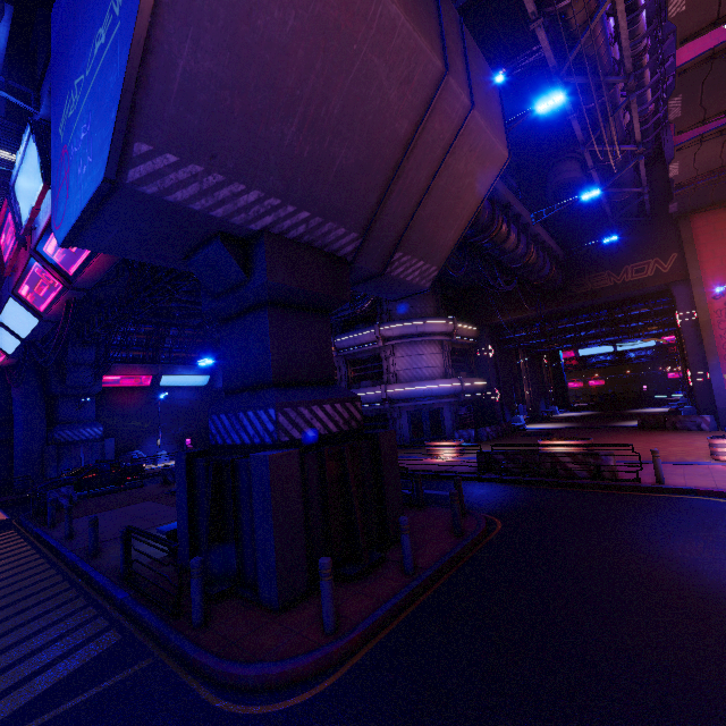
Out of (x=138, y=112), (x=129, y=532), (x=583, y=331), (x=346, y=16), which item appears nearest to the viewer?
(x=138, y=112)

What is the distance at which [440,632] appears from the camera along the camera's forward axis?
5660 millimetres

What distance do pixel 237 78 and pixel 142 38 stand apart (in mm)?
1416

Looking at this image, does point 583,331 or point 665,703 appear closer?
point 665,703

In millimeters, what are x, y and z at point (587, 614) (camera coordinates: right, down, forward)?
(3549, 3980, 5750)

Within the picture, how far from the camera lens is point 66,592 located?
8.39 metres

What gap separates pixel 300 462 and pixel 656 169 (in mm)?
30983

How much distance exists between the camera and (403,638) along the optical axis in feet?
18.4

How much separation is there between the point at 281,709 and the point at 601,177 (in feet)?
91.7

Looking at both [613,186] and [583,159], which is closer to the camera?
[613,186]

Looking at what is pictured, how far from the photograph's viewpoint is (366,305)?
1009 inches

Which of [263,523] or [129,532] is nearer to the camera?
[263,523]

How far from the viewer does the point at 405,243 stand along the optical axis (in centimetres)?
1111

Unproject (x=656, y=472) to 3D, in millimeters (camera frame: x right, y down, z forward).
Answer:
(9422, 3517, 11664)

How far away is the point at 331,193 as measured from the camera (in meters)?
8.46

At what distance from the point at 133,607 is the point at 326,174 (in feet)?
31.8

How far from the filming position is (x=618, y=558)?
743 cm

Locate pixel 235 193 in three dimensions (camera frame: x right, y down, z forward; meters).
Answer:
(-2.51, -3.33, 7.13)

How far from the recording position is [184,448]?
33.9 meters

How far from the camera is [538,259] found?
2123 cm

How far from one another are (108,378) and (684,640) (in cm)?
3588

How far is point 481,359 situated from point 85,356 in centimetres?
3086

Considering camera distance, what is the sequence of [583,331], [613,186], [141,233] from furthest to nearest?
[583,331] > [613,186] > [141,233]
